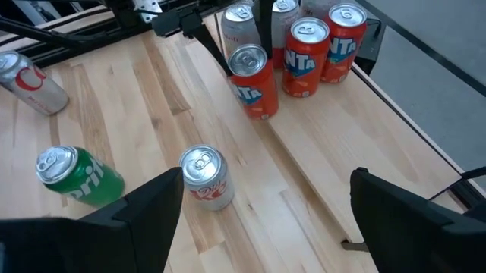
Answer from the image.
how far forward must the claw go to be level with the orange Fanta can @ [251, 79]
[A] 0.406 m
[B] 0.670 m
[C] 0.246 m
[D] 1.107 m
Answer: C
